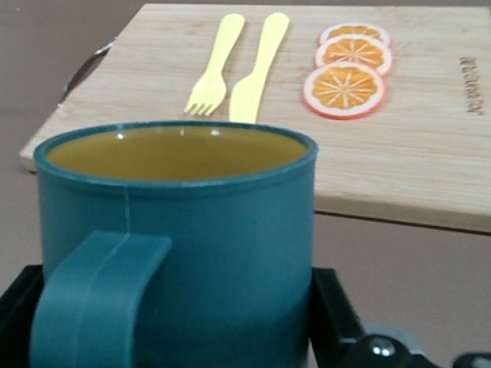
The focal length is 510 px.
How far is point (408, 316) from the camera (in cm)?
24.7
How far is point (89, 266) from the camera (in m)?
0.10
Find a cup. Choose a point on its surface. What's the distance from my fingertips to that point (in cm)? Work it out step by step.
Where the fingertips would meet: pixel (180, 303), depth ≈ 16.4 cm
Cup: pixel (171, 316), depth ≈ 11.1 cm
Forward = object depth − fingertip depth = 11.1 − 16.4 = -5.3 cm
Right of the fingertips ≈ 0.1 cm
Down from the fingertips ≈ -1.7 cm
Straight-line distance = √(forward² + right² + down²) = √((-5.3)² + 0.1² + (-1.7)²) = 5.6 cm
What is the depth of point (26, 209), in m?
0.34
